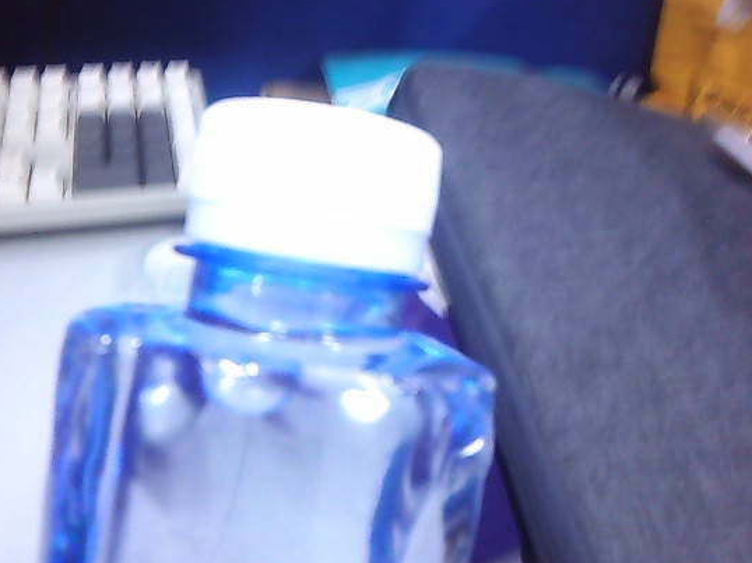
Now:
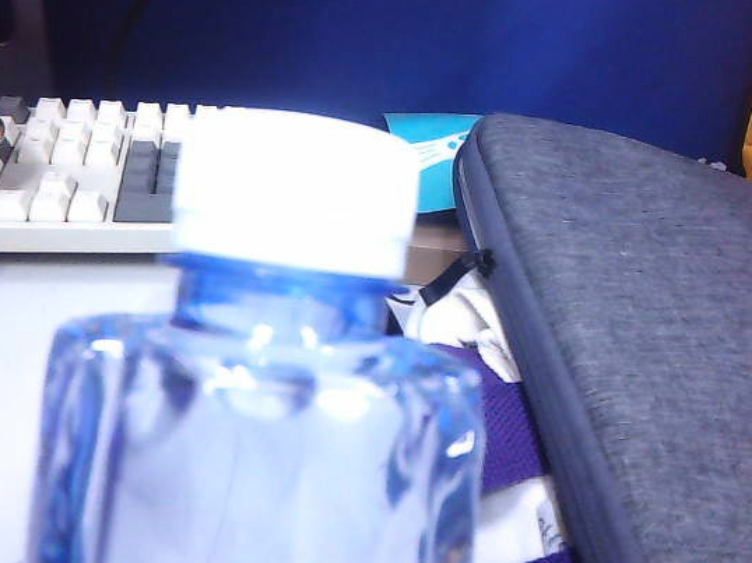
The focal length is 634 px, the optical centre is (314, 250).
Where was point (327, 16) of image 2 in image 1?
out of view
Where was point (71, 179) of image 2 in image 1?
[26, 157]
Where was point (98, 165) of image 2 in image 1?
[49, 140]
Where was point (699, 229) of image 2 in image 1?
[597, 164]
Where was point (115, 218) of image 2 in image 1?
[74, 193]
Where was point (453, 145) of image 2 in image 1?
[385, 94]
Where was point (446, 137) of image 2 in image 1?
[379, 84]
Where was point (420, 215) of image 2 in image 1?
hidden
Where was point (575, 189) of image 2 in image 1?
[491, 136]
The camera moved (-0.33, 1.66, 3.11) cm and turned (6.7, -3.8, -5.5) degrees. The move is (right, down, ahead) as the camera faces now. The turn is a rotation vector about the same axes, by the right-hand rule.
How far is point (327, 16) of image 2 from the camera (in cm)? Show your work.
Same point in image 1: out of view, so can't triangulate
Estimated depth ≈ 47.1 cm
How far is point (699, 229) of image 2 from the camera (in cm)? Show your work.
Same point in image 1: (597, 164)
Lens distortion: small
Without the rotation = (597, 164) rotated by (-6.7, 3.8, 5.5) degrees = (651, 267)
Disparity in x = 651 - 699 = -48 px
Pixels from centre = 651 - 314 = 337 px
Depth = (focal length * move right - pixels from centre * move ahead) / disparity = (634 * (-0.33) - 337 * 3.11) / (-48) = (-209.22 - 1048.07) / (-48) = -1257.29 / (-48) = 26.2 cm
